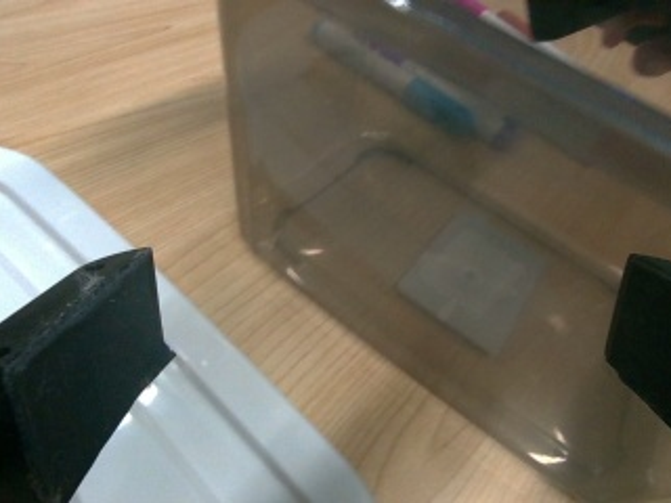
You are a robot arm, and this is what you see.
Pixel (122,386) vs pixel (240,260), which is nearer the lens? Comparing pixel (122,386) with pixel (240,260), the nearer to the camera is pixel (122,386).
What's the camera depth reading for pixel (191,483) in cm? In this image, the depth of pixel (191,483) is roughly 14 cm.
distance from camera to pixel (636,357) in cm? The range from the camera to pixel (636,357) is 8 cm.
